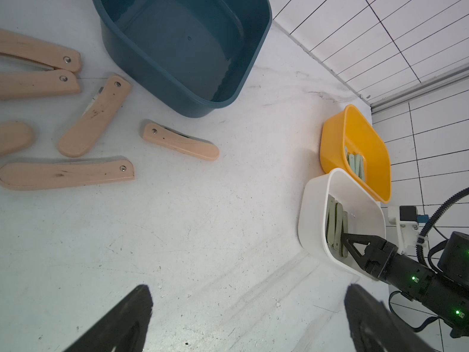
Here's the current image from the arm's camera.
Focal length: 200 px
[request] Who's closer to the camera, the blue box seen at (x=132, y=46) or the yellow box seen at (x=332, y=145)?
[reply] the blue box
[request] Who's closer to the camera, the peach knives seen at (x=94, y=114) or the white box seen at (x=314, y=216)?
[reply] the peach knives
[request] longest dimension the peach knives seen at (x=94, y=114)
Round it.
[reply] approximately 10 centimetres
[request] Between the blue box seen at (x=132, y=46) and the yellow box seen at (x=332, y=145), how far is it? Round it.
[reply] approximately 38 centimetres
